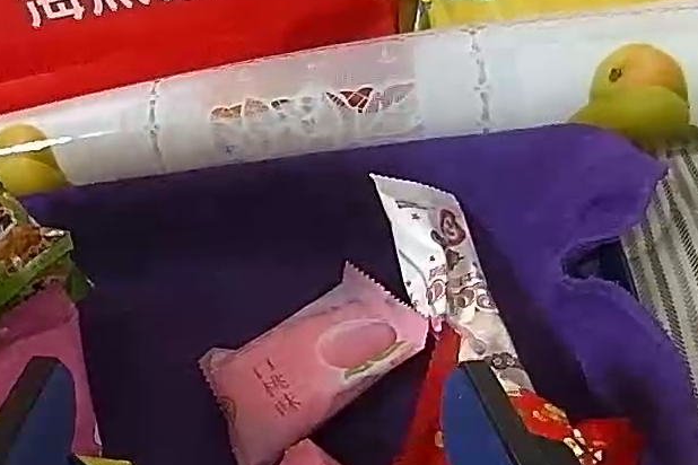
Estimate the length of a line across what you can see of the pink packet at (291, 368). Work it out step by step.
Real size ≈ 6.6 cm
Edge pixels: (227, 420), (388, 292)
Size in pixels = √((388 - 227)² + (420 - 292)²) = 206 px
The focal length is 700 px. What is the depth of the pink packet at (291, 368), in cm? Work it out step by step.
Depth = focal length · real size / size in pixels = 700 · 6.6 / 206 = 22.4 cm
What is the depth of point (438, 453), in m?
0.157
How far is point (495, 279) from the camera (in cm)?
21.5
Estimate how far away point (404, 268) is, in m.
0.217
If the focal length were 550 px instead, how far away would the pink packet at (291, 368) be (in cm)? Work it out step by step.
Depth = focal length · real size / size in pixels = 550 · 6.6 / 206 = 17.6 cm
